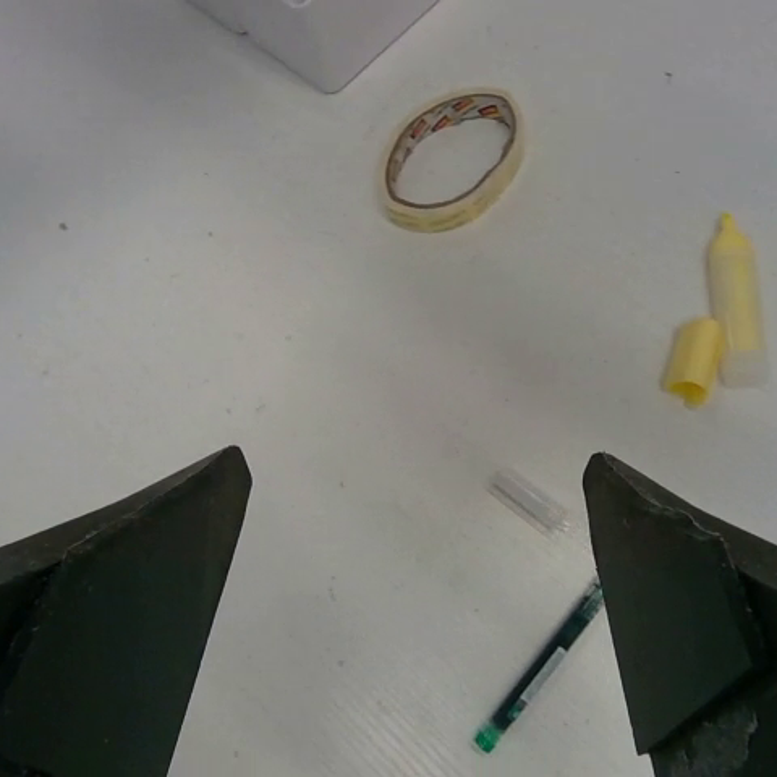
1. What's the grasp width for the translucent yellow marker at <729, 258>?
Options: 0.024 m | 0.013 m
0.024 m
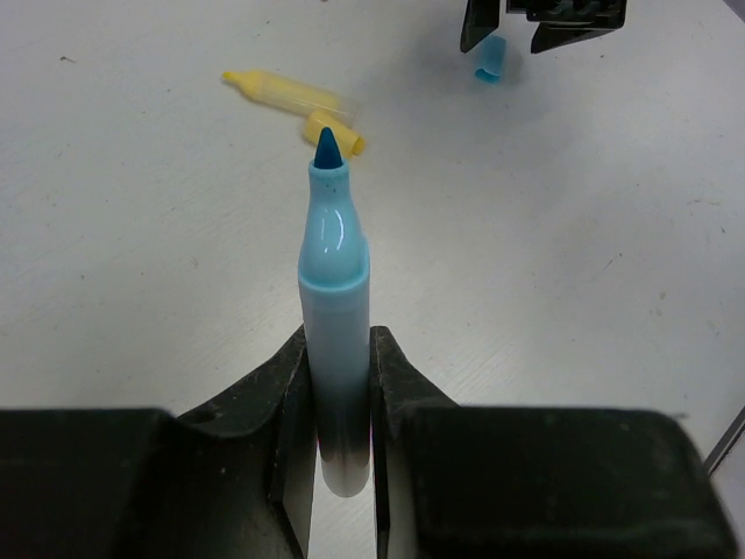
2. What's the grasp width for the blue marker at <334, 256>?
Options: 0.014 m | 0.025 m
0.014 m
